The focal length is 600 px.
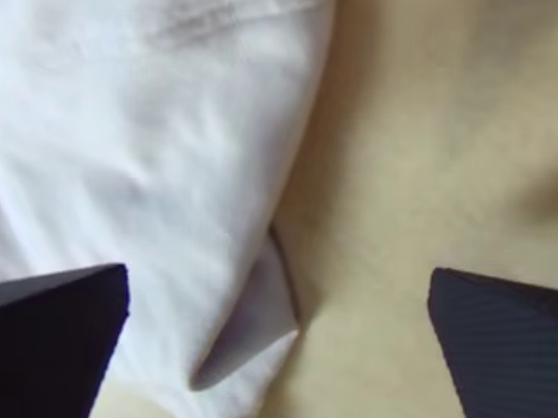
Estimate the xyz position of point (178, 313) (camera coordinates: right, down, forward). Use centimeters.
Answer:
(-2.6, 2.7, 15.1)

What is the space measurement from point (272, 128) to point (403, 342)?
70mm

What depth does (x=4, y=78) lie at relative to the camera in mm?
149

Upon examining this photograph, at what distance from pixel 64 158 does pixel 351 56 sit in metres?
0.084

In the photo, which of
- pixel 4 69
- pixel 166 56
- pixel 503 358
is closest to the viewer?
pixel 503 358

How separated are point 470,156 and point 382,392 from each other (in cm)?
8.2

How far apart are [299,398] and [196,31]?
0.120 m

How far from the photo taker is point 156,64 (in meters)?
0.122

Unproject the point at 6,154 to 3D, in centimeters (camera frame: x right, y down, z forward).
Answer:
(-8.3, -1.5, 16.8)

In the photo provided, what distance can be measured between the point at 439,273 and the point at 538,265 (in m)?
0.030

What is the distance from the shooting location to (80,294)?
9.1 cm

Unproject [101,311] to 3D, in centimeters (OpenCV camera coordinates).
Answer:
(-3.0, 1.8, 9.8)

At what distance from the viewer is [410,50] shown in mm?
108

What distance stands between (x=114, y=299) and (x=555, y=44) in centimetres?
9.2

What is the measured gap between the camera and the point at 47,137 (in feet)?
0.502

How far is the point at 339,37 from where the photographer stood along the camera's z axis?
0.112 m

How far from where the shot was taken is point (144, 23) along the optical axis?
116 millimetres

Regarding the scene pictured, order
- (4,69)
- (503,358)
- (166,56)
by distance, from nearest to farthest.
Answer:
(503,358) → (166,56) → (4,69)

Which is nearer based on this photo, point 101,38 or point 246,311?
point 101,38

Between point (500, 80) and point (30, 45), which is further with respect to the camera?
point (30, 45)

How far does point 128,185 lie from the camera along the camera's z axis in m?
0.145

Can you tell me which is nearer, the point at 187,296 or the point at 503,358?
the point at 503,358

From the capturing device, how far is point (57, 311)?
8.5 cm
